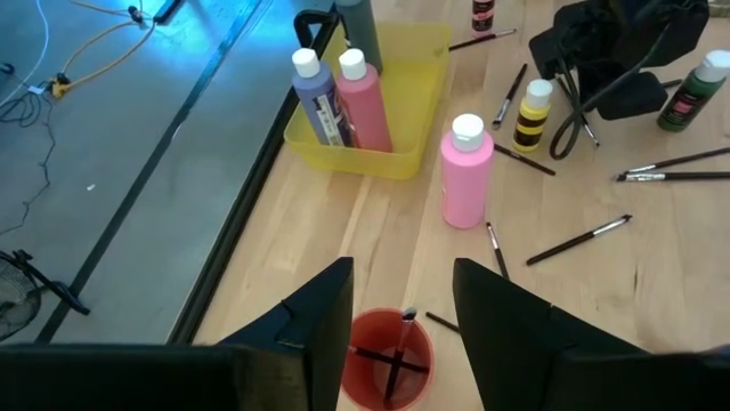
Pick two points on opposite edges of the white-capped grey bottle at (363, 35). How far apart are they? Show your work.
Actual span ≈ 4.4 cm
Endpoints: (346, 39), (375, 33)
Apparent span = √((375 − 346)² + (39 − 33)²) = 30 px
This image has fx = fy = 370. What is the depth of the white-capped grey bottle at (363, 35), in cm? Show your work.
Distance from the camera = focal length × actual span / apparent span = 370 × 4.4 / 30 = 54.3 cm
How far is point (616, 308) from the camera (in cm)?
38.0
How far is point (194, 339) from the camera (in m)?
0.449
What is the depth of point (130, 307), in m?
1.467
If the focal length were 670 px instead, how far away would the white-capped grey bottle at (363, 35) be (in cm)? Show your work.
Distance from the camera = focal length × actual span / apparent span = 670 × 4.4 / 30 = 98.3 cm
